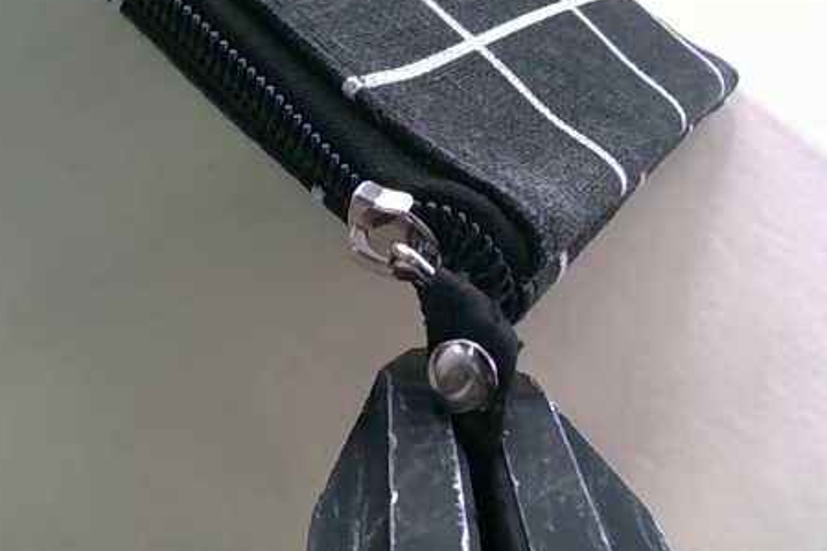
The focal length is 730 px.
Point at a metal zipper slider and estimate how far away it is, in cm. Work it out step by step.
Position in the image: (393, 242)
Opposite edges: (348, 218), (438, 249)
Span in pixels = √((438 - 348)² + (249 - 218)²) = 95 px
Actual span ≈ 1.2 cm
Distance from the camera = focal length · actual span / span in pixels = 730 · 1.2 / 95 = 9.2 cm
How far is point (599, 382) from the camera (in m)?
0.148
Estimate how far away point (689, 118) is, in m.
0.145
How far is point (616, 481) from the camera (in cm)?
6.9
